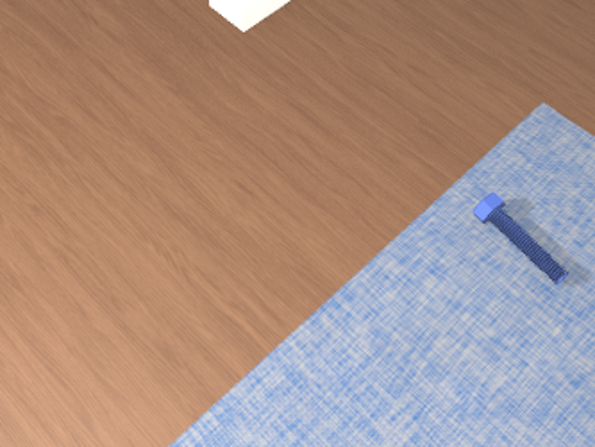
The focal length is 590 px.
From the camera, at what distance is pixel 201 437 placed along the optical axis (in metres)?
0.437

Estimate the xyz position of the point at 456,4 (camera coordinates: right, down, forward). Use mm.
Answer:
(425, -581, 1619)

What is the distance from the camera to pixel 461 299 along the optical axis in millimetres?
496

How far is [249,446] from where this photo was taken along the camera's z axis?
43.4 centimetres

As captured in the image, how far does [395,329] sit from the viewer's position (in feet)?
1.582

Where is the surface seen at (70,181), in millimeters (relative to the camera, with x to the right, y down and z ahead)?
(-510, -93, 1327)

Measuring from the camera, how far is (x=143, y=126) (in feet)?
4.616

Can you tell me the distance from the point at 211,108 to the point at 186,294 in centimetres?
48.7

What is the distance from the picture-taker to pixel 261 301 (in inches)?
46.55

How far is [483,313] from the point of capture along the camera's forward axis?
0.490 meters

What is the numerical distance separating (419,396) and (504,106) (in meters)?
1.147

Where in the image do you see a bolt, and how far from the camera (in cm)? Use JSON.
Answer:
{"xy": [519, 236], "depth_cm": 50.8}

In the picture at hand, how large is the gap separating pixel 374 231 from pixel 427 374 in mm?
812

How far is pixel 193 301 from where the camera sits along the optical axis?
3.877 feet
